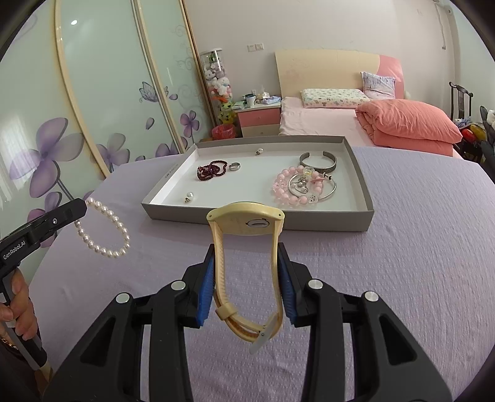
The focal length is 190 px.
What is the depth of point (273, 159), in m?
0.355
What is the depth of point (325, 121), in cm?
122.8
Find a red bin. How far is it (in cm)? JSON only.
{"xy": [223, 132], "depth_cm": 188.0}
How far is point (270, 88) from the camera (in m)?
1.869
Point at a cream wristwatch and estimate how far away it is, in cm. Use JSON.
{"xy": [247, 223], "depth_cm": 11.4}
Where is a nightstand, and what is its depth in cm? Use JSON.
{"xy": [257, 119], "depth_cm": 183.3}
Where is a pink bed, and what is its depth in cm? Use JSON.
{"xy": [325, 121], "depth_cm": 123.1}
